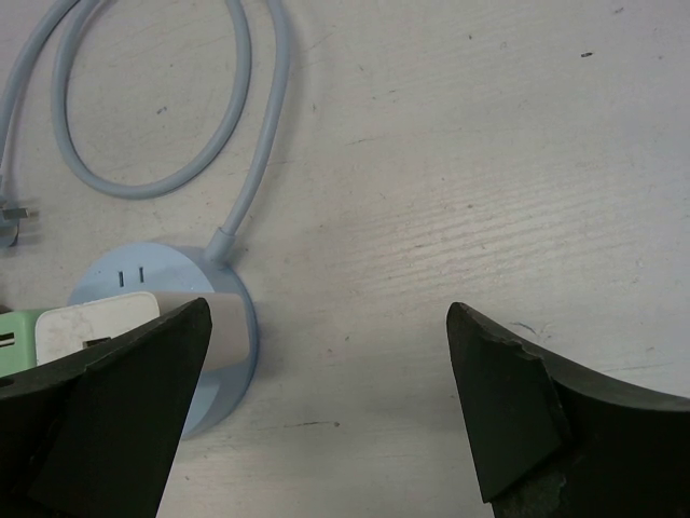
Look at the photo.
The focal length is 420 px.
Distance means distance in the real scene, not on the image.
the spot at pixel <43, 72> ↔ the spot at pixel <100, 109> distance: 5.9 centimeters
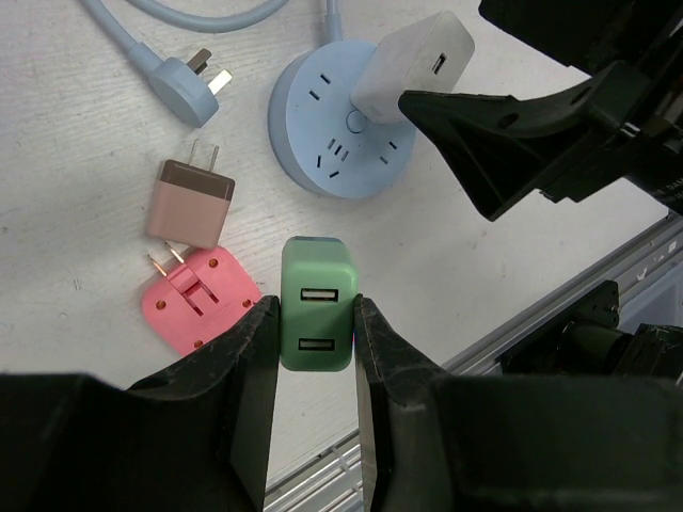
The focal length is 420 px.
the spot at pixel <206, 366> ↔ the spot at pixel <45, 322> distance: 21.2 centimeters
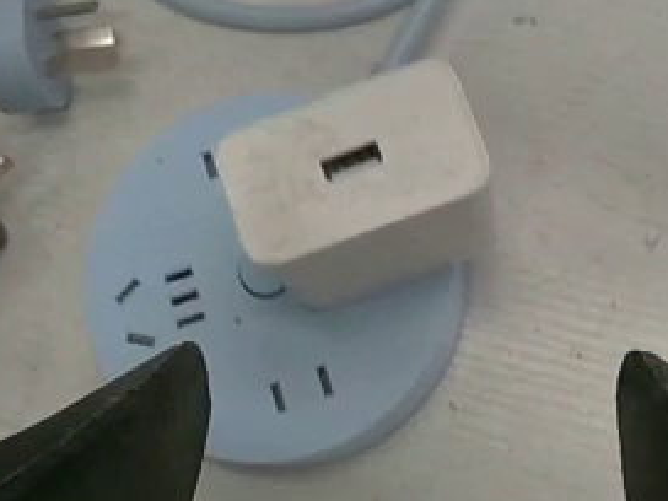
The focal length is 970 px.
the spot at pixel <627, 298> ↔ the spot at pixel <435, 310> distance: 6.0 centimeters
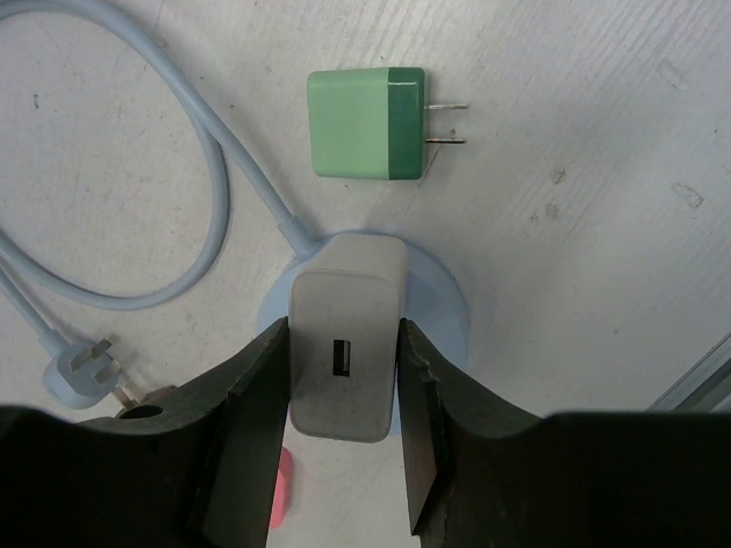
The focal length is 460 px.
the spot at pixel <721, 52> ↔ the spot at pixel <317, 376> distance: 18.3 centimeters
